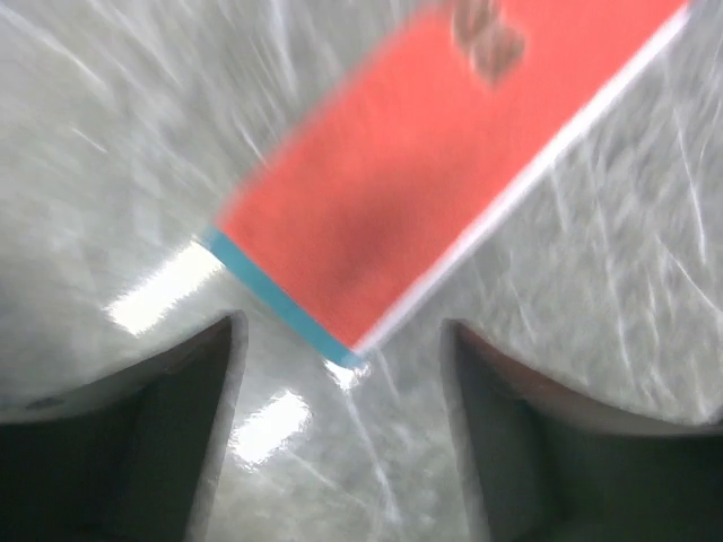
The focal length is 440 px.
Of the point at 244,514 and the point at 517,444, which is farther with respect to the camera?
the point at 244,514

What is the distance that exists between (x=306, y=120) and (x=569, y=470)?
0.823ft

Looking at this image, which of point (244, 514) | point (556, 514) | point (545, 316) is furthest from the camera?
point (545, 316)

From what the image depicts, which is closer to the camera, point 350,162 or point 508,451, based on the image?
point 508,451

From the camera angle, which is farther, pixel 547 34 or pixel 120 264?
pixel 547 34

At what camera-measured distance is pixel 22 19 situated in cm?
24.4

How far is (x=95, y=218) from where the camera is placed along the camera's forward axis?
0.26 metres

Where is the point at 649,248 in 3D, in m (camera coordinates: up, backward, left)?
(0.018, -0.319, -0.211)

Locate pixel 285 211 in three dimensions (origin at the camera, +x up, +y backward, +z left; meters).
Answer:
(0.038, -0.271, 0.046)

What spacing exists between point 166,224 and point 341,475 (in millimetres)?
197

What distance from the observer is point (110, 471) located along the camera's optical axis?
0.07 meters

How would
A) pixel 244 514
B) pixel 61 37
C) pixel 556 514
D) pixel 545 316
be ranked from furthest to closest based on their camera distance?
pixel 545 316
pixel 244 514
pixel 61 37
pixel 556 514

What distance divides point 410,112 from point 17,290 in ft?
0.84

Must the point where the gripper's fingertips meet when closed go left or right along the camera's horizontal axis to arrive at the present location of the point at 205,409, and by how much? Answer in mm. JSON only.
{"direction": "left", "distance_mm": 36}

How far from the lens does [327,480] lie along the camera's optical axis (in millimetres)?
292

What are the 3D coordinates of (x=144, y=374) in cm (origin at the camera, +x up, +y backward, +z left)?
(-2.1, -9.2, 4.5)

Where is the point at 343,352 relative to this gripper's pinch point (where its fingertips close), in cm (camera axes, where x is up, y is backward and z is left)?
(-3.3, -13.8, 0.4)

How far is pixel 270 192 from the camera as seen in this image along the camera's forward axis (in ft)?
0.88

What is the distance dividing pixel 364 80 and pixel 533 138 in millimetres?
117

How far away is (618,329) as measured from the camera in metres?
0.32

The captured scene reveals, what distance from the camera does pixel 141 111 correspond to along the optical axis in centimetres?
25.7

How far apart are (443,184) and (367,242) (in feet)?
0.20

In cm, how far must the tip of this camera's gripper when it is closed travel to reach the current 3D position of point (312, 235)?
13.4

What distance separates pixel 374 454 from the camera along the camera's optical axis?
0.972ft

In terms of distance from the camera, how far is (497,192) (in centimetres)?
29.4

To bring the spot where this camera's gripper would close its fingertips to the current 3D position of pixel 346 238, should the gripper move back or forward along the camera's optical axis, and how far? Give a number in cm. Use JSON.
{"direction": "forward", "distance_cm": 12.9}

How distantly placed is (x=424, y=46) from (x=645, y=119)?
0.17 metres
